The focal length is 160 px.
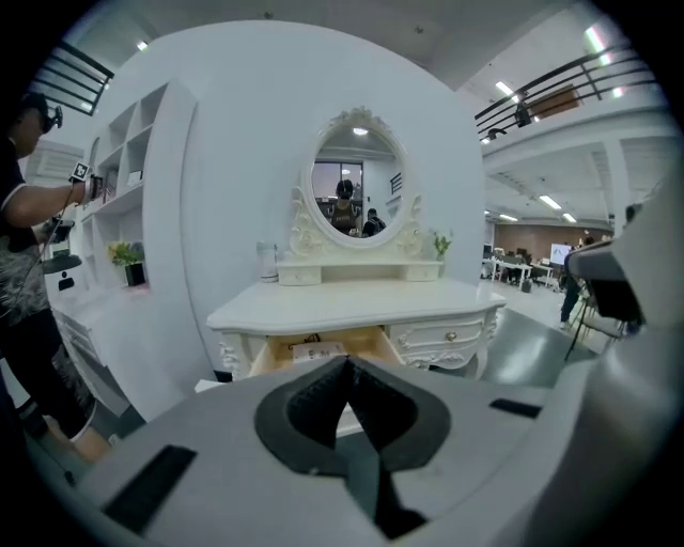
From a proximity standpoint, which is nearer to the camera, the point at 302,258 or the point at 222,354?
the point at 222,354

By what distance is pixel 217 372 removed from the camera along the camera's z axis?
2.857 ft

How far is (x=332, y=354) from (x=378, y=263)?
1.322ft

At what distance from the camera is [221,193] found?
64.7 centimetres

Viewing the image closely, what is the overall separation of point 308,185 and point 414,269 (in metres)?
0.611

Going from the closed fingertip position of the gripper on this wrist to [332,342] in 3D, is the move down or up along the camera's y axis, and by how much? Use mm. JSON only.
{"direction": "down", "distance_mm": 161}

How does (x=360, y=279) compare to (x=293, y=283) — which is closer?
(x=293, y=283)

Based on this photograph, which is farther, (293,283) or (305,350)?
(293,283)

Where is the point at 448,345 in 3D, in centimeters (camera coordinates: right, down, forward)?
(33.9, 23.2, 44.8)

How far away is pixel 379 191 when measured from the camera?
0.750 metres

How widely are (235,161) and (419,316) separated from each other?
1035 mm

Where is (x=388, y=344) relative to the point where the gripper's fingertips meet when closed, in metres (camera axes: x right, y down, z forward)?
(0.100, 0.119, 0.259)

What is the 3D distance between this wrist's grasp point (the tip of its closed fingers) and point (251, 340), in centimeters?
40.6

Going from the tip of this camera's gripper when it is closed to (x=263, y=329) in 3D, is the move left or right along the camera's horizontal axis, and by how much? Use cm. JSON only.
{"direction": "left", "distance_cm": 19.6}

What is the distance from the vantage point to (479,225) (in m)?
0.867

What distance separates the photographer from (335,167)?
0.692m

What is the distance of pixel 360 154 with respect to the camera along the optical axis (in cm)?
69.1

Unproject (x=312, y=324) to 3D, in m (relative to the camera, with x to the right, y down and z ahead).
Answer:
(-0.073, 0.115, 0.360)

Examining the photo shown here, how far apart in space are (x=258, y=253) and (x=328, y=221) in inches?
13.92

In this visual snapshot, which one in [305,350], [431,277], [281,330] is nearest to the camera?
[281,330]

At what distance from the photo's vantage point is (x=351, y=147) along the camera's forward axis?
0.676 m

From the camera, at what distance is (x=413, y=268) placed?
690 mm

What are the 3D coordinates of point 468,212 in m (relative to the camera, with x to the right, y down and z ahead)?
(0.778, -0.392, 0.826)

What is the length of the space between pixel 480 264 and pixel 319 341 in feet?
3.803

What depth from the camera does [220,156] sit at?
0.601m

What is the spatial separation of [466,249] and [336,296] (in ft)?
2.937

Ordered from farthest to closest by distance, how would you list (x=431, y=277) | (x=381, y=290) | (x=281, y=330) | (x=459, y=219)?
(x=459, y=219) → (x=431, y=277) → (x=381, y=290) → (x=281, y=330)
